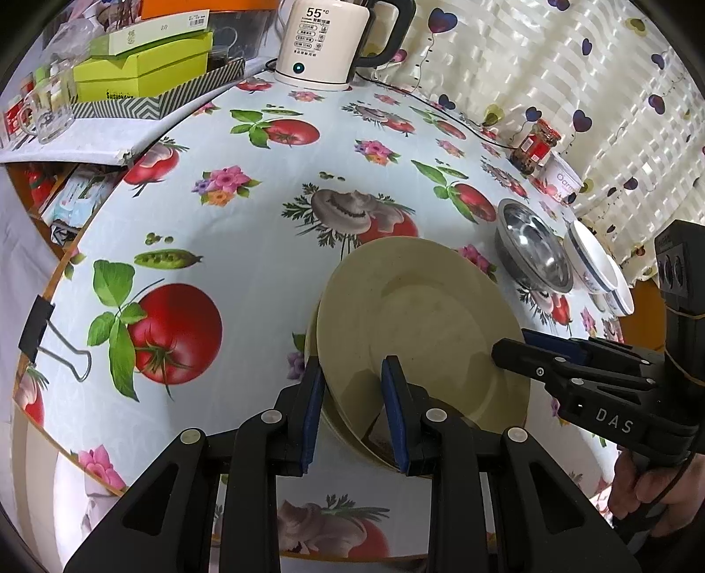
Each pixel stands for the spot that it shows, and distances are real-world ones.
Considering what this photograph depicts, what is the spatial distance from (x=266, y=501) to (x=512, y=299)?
0.274m

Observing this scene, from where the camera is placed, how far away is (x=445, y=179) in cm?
31.3

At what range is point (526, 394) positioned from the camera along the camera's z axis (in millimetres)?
146

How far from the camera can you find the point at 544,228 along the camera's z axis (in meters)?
0.276

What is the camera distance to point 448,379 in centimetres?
14.7

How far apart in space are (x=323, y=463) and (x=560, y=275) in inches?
12.46

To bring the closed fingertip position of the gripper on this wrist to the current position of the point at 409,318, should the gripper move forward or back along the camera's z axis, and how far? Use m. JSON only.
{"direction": "forward", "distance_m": 0.023}

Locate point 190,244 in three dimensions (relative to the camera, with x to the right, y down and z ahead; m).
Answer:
(-0.117, -0.037, 0.171)

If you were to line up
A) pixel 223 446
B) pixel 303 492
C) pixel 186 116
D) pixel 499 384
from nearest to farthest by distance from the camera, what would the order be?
pixel 223 446
pixel 303 492
pixel 499 384
pixel 186 116

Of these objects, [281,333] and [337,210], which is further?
[337,210]

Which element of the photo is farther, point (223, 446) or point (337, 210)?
point (337, 210)

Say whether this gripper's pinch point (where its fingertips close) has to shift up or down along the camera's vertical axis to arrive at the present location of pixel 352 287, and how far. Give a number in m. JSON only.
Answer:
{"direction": "up", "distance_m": 0.039}

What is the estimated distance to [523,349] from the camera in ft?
0.457

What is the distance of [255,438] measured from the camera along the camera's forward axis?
65 mm

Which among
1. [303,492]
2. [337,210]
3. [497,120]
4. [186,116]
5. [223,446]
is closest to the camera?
[223,446]

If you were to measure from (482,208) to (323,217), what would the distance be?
218 mm

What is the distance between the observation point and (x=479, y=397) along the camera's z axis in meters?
0.146

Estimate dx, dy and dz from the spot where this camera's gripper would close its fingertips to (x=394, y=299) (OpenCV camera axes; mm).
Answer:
(25, -33, 24)

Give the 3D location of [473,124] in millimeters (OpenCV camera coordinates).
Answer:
(307, -428, 528)

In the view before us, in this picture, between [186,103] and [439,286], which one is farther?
[186,103]

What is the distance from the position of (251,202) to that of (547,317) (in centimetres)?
32.8

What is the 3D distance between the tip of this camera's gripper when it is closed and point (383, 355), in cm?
1.9

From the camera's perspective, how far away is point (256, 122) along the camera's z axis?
26.4 centimetres

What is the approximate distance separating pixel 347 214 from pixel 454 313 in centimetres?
12.3

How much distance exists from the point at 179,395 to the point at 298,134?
0.941ft

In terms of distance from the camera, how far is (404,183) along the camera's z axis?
27.8cm

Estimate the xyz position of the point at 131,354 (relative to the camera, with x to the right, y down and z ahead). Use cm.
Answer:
(-13.6, 3.6, 12.5)
